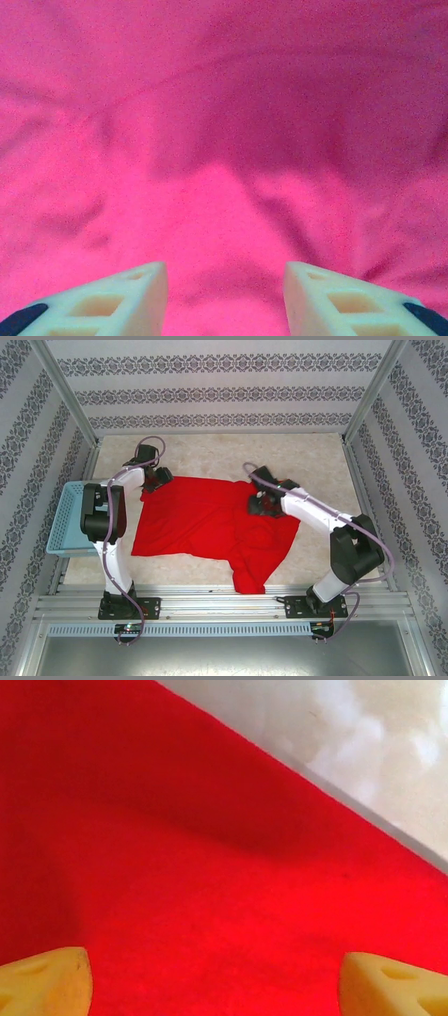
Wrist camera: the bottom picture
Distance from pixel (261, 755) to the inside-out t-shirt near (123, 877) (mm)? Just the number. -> 50
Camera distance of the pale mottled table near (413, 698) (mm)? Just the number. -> 134
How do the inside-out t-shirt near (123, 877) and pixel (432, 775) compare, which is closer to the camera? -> inside-out t-shirt near (123, 877)
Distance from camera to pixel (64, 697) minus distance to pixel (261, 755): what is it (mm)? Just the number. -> -22
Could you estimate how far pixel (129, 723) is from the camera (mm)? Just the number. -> 100
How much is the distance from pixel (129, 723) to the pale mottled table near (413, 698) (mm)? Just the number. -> 93
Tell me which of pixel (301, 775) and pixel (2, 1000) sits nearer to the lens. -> pixel (2, 1000)
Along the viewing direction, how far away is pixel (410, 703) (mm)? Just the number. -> 134
